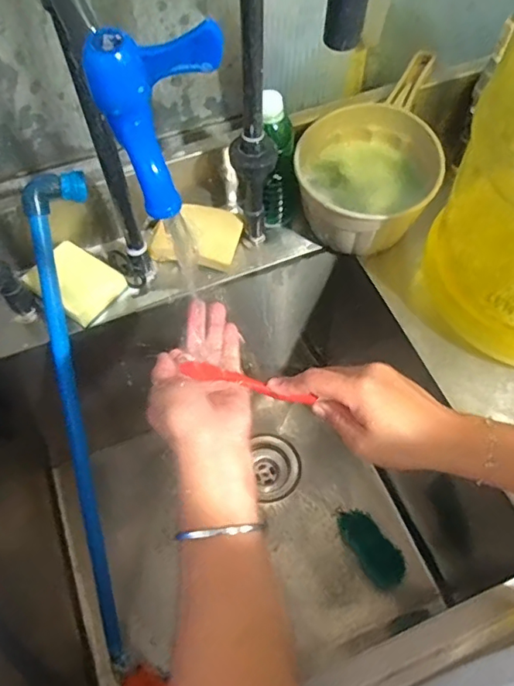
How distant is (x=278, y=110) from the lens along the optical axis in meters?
0.59

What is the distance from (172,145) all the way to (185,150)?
0.509 feet

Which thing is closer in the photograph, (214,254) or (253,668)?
(253,668)

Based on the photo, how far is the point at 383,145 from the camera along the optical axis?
67.2 centimetres

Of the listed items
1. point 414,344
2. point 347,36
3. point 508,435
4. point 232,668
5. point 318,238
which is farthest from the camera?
point 318,238

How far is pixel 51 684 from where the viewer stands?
0.73 m

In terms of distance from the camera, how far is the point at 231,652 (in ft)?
1.08

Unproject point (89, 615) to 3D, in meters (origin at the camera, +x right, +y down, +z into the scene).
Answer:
(-0.247, 0.401, 0.783)

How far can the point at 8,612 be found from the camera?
75.6 cm

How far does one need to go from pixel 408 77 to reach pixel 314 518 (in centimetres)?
66.0

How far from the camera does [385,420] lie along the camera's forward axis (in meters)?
0.40

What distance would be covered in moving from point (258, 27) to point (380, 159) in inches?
10.68

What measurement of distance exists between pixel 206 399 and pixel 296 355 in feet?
2.05

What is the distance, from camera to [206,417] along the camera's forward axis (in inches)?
15.02

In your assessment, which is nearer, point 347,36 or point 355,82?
point 347,36

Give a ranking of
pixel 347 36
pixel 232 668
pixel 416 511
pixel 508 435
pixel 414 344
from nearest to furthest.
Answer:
pixel 347 36
pixel 232 668
pixel 508 435
pixel 414 344
pixel 416 511

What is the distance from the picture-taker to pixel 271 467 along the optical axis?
0.96 m

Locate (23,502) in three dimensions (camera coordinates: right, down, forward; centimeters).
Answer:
(-36.4, 24.8, 82.9)

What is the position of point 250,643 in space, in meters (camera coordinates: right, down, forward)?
(-0.004, 0.191, 0.337)

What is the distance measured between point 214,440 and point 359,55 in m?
0.59

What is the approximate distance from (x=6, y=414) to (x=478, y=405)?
594 mm

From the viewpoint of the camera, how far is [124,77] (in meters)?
0.25
